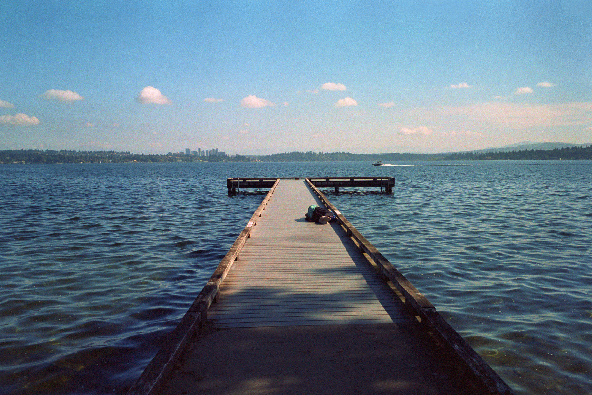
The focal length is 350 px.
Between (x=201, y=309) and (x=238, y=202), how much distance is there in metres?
22.0

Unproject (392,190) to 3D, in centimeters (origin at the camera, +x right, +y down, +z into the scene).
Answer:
(968, -65, 3552)

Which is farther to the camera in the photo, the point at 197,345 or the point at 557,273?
the point at 557,273

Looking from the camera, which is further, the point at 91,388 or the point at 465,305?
the point at 465,305

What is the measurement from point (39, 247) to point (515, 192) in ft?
117

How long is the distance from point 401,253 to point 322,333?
24.4ft

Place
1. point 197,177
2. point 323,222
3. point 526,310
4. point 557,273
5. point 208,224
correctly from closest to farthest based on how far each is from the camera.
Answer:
point 526,310 < point 557,273 < point 323,222 < point 208,224 < point 197,177

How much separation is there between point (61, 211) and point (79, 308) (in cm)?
1703

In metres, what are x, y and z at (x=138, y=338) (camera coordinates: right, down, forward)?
(-2.67, 2.39, 6.00)

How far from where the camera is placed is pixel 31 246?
12409 millimetres

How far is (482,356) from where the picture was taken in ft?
17.8

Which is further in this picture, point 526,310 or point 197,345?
point 526,310

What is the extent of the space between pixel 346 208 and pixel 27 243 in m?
16.3

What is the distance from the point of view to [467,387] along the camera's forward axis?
3502 mm

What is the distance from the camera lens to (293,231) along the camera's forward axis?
11.4m

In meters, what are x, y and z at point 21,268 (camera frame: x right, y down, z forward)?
(-7.73, 2.01, 9.95)

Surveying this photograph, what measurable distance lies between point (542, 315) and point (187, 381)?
6694 mm

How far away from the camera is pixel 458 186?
42.1 m

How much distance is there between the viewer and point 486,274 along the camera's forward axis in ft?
30.5

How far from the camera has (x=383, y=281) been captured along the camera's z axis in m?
6.63

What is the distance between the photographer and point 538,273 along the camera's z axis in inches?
367

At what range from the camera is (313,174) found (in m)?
77.7

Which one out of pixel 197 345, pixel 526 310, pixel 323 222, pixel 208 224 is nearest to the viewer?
pixel 197 345
